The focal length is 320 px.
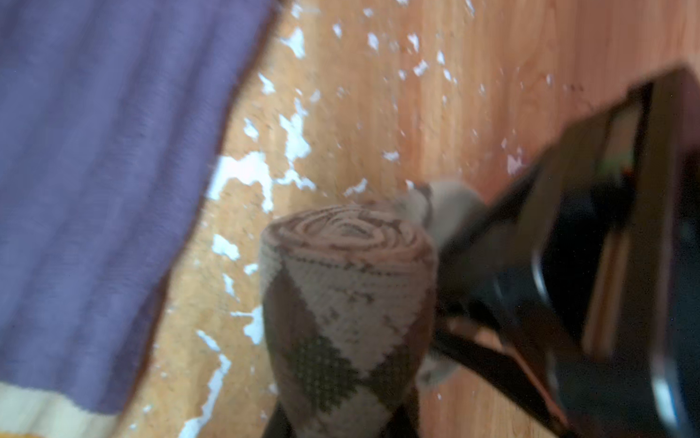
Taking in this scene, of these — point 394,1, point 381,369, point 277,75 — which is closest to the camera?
point 381,369

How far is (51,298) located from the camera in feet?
0.264

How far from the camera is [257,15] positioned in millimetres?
98

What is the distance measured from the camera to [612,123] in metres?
0.081

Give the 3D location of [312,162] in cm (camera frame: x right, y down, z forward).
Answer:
(-1.5, -2.1, 12.4)

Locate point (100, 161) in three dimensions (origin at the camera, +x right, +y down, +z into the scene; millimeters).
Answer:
(-68, -15, 83)

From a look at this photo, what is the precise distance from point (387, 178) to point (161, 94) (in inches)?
3.58

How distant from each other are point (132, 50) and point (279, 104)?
0.153 feet

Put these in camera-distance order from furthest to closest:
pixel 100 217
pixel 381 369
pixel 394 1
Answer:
pixel 394 1 → pixel 100 217 → pixel 381 369

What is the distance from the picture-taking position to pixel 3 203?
7.4cm

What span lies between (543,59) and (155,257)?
0.732ft

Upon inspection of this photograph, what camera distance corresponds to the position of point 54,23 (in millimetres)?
74

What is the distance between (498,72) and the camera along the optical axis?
17.2 cm

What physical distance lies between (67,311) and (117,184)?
0.110 ft

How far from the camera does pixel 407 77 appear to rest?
143 millimetres

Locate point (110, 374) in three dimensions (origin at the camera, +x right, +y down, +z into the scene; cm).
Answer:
(-6.8, 4.1, 8.9)

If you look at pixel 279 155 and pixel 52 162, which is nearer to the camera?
pixel 52 162

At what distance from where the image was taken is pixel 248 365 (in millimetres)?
120

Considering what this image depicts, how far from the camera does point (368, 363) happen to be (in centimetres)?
6.3

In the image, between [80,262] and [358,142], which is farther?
[358,142]

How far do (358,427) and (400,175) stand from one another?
0.102m

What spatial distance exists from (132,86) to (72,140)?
0.066ft

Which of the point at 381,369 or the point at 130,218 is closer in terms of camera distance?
the point at 381,369
